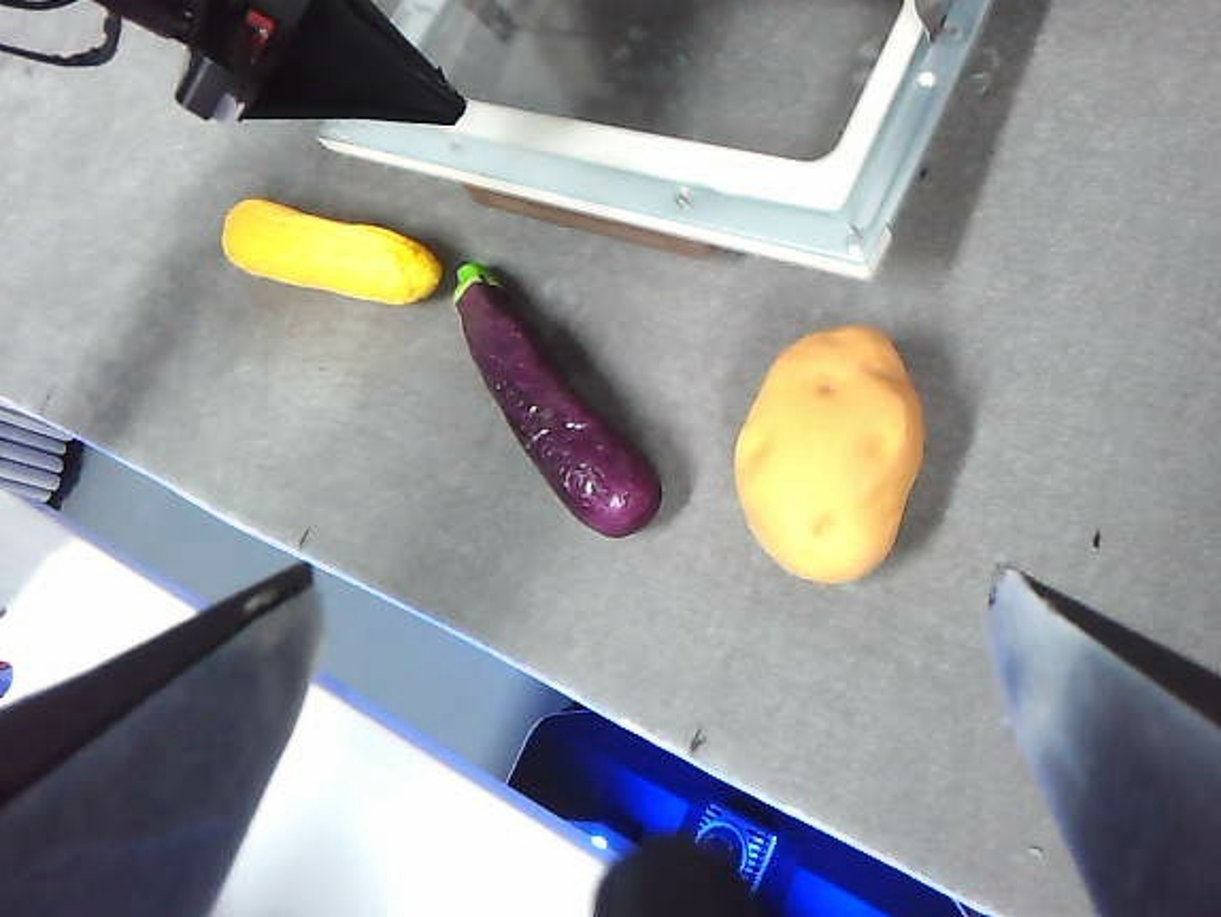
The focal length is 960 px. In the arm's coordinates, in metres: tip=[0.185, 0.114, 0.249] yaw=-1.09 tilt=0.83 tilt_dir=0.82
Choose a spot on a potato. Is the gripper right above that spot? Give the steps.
Potato: at (834, 432)
Going straight down, the gripper lands at: (876, 726)
Error right in the image: about 0.001 m
Error up in the image: about 0.089 m
Image right, in the arm's axes = (cos(yaw), sin(yaw)) = (cos(-1.09), sin(-1.09)) = (0.462, -0.887)
Image up, in the arm's axes = (-sin(yaw), cos(yaw)) = (0.887, 0.462)
Move = error right * image right + error up * image up = 0.001 * (0.462, -0.887) + 0.089 * (0.887, 0.462) = (0.079, 0.040) m
Target = tip + move = (0.185, 0.114) + (0.079, 0.040) = (0.264, 0.154) m
Distance to move = sqrt(0.079^2 + 0.040^2) = 0.089 m
Lined up (within 0.02 m)? 0.089 >= 0.02, so no
